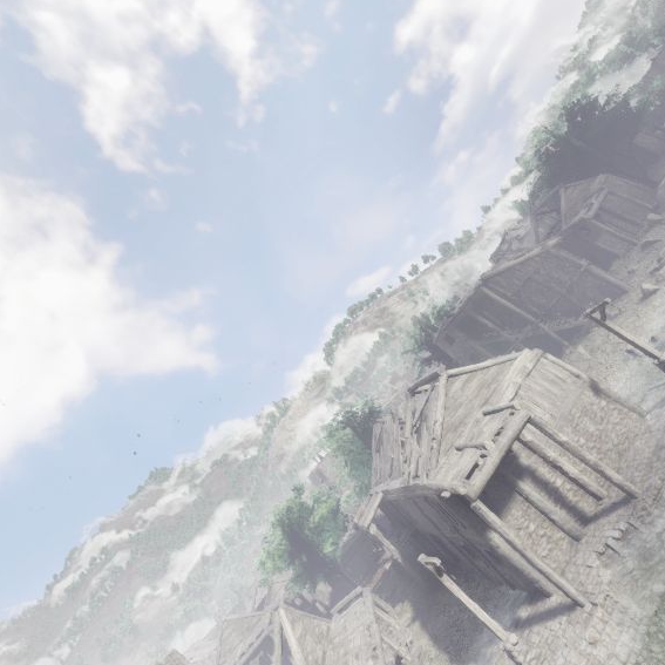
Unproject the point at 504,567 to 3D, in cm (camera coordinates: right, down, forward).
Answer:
(737, 1009, 1604)

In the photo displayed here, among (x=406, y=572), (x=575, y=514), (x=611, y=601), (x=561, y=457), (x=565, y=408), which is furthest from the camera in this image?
(x=406, y=572)

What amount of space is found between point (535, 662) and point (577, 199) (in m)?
41.2

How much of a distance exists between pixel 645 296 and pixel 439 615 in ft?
83.0

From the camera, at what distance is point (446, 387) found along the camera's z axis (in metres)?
18.4

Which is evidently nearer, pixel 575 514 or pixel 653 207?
pixel 575 514

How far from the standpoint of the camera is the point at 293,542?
34012 mm

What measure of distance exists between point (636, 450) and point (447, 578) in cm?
1063

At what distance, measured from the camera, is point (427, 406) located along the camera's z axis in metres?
19.2

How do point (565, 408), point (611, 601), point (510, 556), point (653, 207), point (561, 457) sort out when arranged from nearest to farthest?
1. point (611, 601)
2. point (510, 556)
3. point (561, 457)
4. point (565, 408)
5. point (653, 207)

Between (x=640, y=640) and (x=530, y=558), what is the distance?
11.4ft

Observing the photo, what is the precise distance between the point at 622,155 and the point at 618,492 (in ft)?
141

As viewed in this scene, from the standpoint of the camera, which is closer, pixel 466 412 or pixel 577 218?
pixel 466 412

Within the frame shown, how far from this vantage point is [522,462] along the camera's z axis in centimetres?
1721

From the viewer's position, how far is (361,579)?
3943 cm

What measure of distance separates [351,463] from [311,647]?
18.4 metres

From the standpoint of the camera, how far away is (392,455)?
24974mm

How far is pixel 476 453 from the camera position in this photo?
1565cm

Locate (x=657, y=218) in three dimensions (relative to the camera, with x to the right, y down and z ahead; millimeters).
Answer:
(27733, -9603, 33672)

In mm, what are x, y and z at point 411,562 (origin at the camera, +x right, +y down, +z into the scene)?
(6200, 18239, 29297)

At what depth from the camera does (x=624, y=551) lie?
1396cm

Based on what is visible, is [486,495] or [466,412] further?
[466,412]

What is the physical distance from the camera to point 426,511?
19806mm
